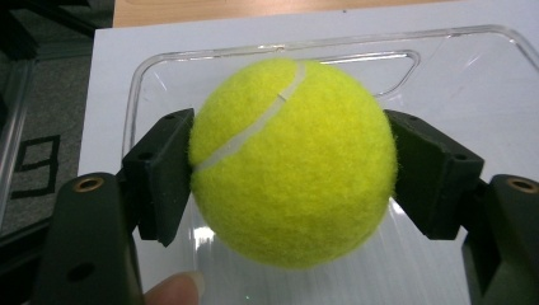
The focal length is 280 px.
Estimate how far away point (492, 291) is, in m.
0.06
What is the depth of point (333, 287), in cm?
13.1
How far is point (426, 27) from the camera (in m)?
0.21
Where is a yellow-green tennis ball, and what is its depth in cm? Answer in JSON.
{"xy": [293, 160], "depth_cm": 7.2}
